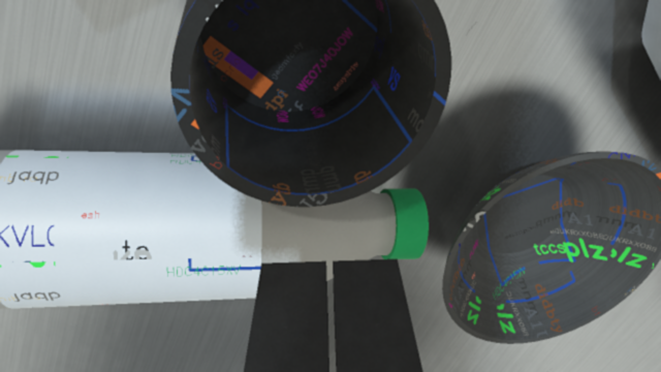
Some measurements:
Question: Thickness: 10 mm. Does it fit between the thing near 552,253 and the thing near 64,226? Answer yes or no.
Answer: yes

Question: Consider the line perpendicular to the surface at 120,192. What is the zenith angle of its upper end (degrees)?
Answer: about 60°

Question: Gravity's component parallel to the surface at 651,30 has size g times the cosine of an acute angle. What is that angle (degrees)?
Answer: about 18°

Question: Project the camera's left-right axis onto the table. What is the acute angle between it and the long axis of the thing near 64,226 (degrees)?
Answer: about 7°

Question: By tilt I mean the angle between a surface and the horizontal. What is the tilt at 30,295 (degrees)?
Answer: about 15°

